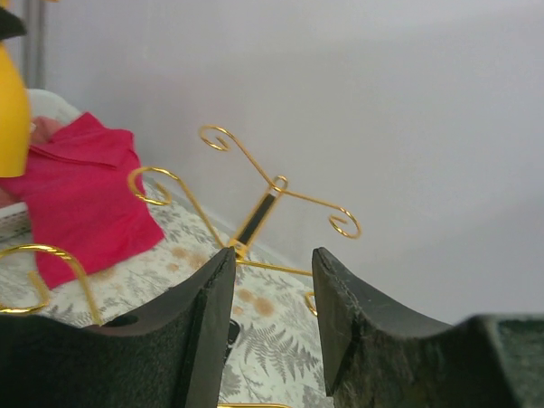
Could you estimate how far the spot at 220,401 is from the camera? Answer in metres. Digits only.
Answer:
0.502
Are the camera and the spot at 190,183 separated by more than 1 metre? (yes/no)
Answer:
No
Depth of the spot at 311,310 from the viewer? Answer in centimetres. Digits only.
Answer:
70.3
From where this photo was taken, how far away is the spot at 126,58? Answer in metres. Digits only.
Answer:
0.674
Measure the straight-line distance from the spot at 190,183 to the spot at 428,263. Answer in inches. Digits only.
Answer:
20.1
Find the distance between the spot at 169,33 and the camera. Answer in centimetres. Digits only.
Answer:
62.2
